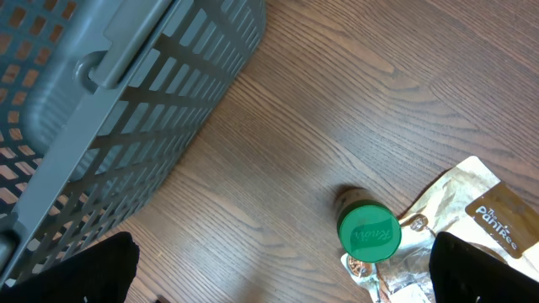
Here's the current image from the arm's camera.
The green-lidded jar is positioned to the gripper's right.
